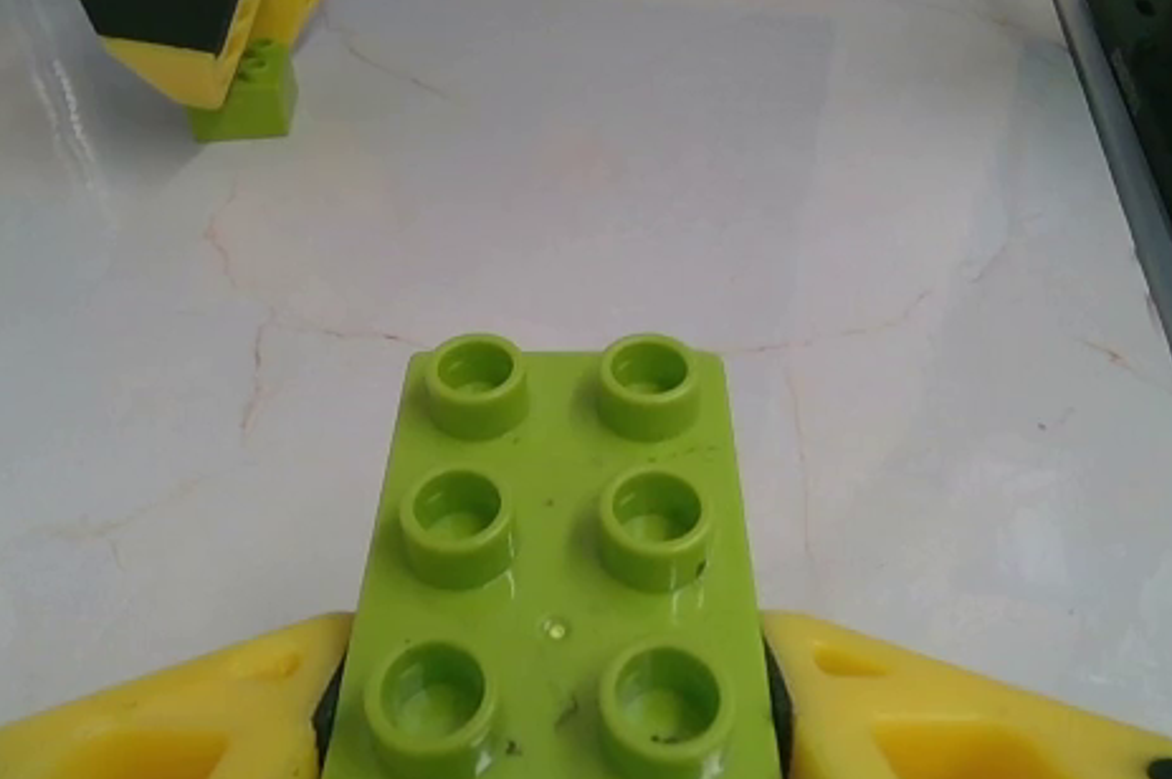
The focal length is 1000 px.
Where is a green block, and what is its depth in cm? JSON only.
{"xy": [555, 714], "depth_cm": 6.9}
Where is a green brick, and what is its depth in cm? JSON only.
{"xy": [264, 94], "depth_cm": 32.7}
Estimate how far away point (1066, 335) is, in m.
0.256
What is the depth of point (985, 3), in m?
0.413
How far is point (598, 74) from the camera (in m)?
0.370
